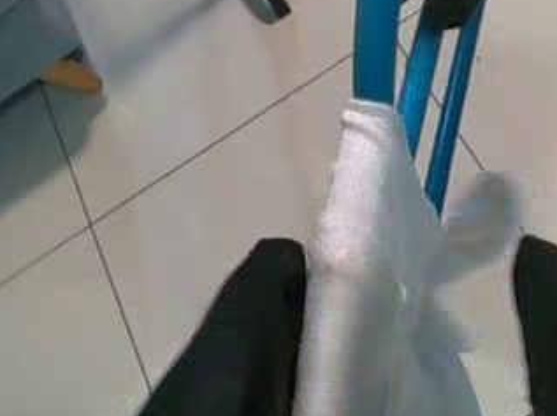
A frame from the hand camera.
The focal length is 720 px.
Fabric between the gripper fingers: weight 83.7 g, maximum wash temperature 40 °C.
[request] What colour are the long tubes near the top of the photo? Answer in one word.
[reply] Blue
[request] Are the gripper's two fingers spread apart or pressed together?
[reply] Spread apart
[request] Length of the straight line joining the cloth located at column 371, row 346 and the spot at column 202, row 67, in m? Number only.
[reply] 1.069
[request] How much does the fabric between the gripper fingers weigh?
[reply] The fabric weighs 83.7 g.
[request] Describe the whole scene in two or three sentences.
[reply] Two dark gripper fingers reach in from the bottom of the view, with a piece of pale fabric between them that meets a set of long tubes. Below is a light tiled floor with dark grout lines. Part of a grey piece of furniture with a short wooden-looking foot shows in the top left corner.
